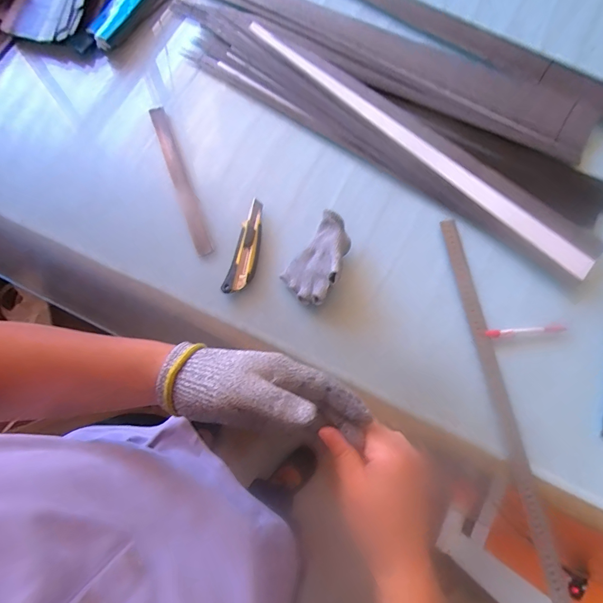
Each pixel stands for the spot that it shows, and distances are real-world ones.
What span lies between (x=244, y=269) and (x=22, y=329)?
32.8 centimetres

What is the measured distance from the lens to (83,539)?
222 mm

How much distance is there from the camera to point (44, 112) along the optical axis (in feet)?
2.390

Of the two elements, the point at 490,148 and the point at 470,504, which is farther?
the point at 470,504

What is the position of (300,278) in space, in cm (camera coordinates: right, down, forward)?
(-0.2, -3.6, 60.2)

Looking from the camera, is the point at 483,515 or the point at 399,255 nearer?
the point at 399,255

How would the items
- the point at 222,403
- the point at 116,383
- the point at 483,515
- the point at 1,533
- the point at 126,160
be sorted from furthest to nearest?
the point at 483,515
the point at 126,160
the point at 116,383
the point at 222,403
the point at 1,533

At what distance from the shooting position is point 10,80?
72.6 centimetres

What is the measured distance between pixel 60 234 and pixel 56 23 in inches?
16.34

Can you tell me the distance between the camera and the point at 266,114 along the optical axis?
723mm

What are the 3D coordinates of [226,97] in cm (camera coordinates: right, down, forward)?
(-13.6, -37.2, 70.9)

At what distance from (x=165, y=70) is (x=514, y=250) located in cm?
74.9

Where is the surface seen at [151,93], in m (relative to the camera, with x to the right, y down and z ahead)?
(-0.311, -0.429, 0.804)

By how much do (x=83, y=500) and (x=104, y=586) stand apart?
0.190ft

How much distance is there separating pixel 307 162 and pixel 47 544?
25.55 inches

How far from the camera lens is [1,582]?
174mm

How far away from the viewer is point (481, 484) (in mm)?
1125

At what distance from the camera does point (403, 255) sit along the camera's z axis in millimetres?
653

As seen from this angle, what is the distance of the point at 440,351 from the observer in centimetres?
62.5

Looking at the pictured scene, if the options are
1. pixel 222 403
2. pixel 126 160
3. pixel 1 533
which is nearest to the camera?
pixel 1 533

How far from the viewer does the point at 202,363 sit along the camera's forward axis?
0.299 m

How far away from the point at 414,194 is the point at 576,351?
37.2 centimetres

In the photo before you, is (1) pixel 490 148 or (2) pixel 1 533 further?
(1) pixel 490 148
